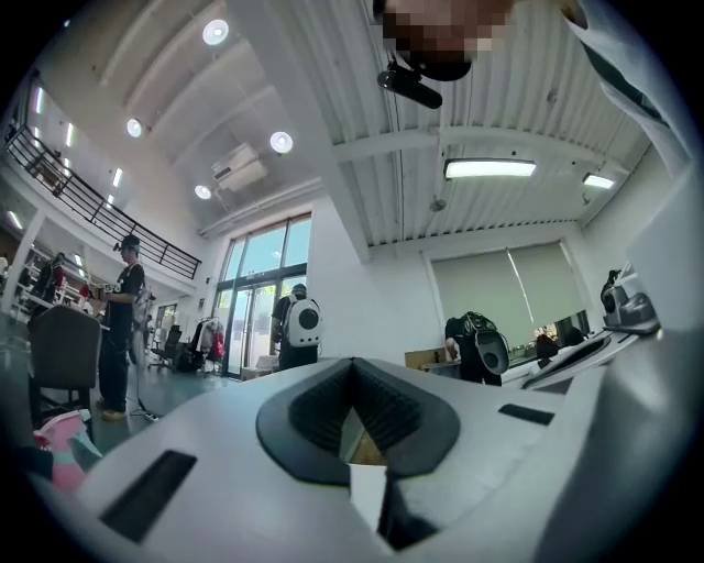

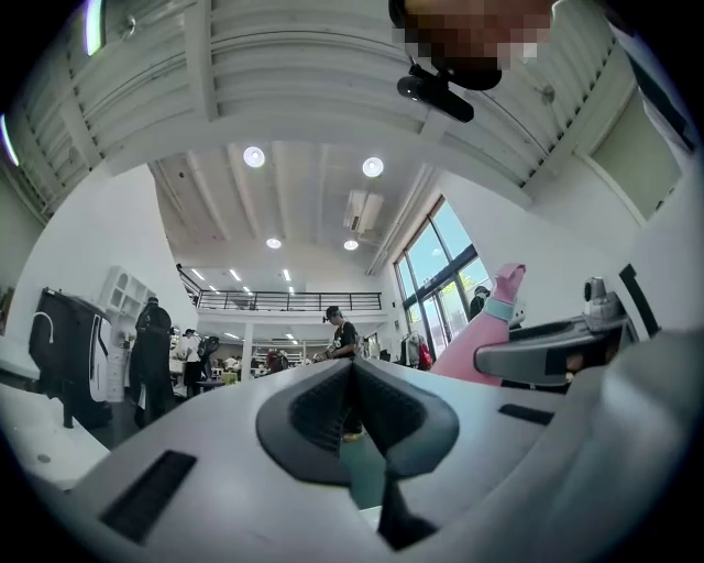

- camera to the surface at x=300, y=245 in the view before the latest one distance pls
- That's 418 centimetres.
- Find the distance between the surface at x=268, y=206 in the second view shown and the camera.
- Depth: 579 centimetres.
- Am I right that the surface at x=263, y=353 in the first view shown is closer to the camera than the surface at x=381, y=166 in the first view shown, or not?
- Nope.
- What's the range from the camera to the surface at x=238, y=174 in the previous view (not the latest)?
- Close to 370 centimetres.
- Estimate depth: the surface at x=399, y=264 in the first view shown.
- Close to 290 centimetres.
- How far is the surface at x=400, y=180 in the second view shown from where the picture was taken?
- The surface at x=400, y=180 in the second view shown sits about 458 centimetres away.
